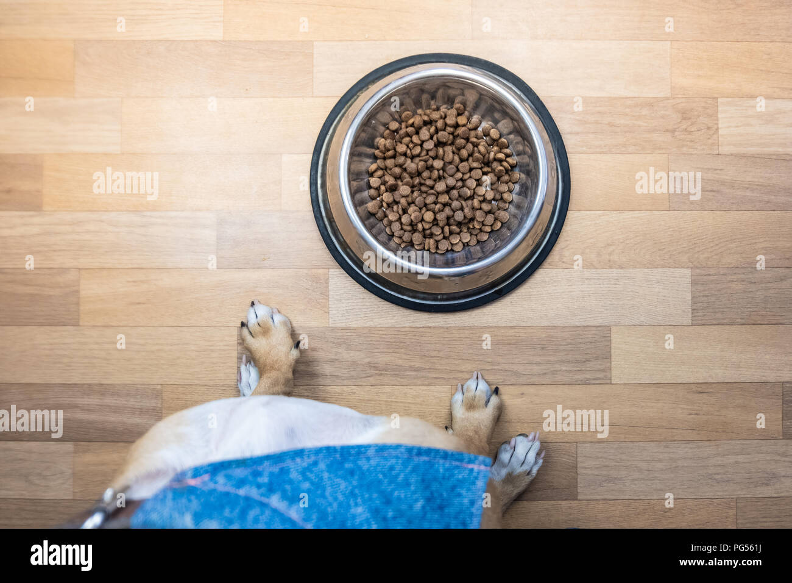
For this image, determine the depth of the stainless steel dog bowl. (Unit: inches) Number only. -> 25.6
What distance separates the dog from the camera in inches? Number only. -> 20.6
how far the stainless steel dog bowl at column 448, row 267 from the dog at column 311, row 427
(Unit: inches) Number only. -> 8.8
What's the z-distance of the spot at column 711, row 229 from the camera in inches? Number only. -> 26.6
From the spot at column 293, row 351, how far is the spot at column 711, row 229 in inches? Number only. -> 17.9
Estimate the real-world distance between the spot at column 563, row 484 and the spot at column 107, row 122. (Unit: inches) Number only. -> 23.9
